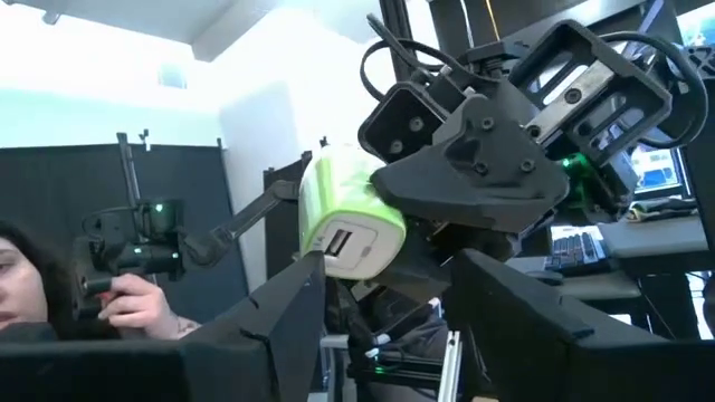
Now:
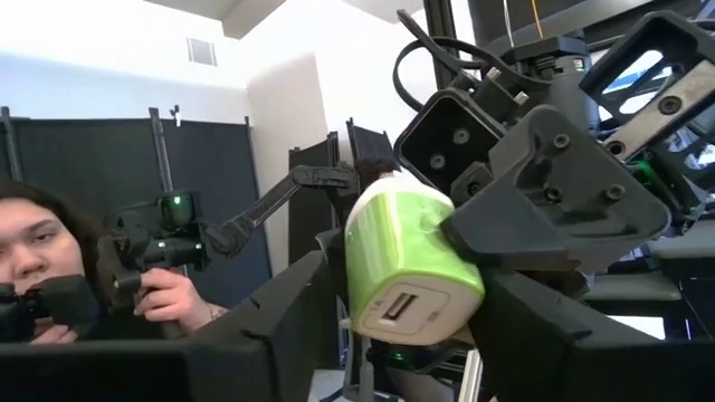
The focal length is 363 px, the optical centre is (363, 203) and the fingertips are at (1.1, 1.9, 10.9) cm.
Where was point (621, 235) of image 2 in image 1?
[530, 199]
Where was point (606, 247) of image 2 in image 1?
[518, 209]
